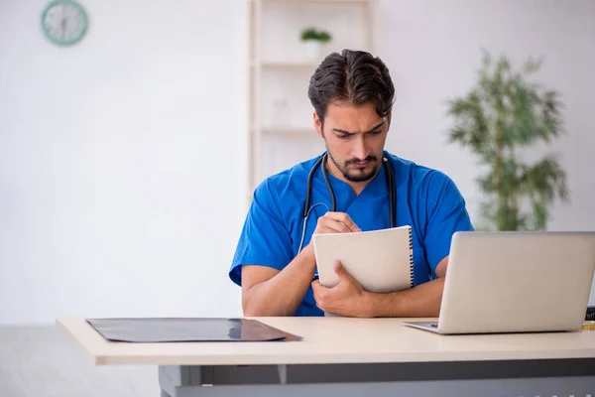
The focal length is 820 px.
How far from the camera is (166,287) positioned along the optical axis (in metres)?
5.09

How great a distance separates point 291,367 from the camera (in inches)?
54.1

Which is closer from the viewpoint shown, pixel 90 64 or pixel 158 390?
pixel 158 390

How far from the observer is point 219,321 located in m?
1.67

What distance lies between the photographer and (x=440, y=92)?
5203 mm

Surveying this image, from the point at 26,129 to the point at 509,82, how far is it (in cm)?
294

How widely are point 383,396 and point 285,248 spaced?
2.76 ft

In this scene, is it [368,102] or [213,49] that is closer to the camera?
[368,102]

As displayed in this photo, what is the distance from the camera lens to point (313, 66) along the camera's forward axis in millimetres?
4828

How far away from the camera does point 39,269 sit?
5.02 m

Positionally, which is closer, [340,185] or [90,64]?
[340,185]

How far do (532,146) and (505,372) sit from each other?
3.99 metres

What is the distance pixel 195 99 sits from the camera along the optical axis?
5129mm

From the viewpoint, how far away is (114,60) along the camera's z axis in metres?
5.06

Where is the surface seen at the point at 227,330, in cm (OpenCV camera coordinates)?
(-13, 24, 150)

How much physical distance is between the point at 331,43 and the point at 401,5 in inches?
20.5

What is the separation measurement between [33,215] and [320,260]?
3.66 m

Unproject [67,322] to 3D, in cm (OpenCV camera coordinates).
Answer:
(-45, 24, 162)

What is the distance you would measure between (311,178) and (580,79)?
3.67 m

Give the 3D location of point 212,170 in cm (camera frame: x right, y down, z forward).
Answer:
(-53, -18, 514)

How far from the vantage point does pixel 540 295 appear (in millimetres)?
1575

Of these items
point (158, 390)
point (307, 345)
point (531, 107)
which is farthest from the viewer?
point (531, 107)

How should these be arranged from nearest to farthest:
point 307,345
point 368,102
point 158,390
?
1. point 307,345
2. point 368,102
3. point 158,390
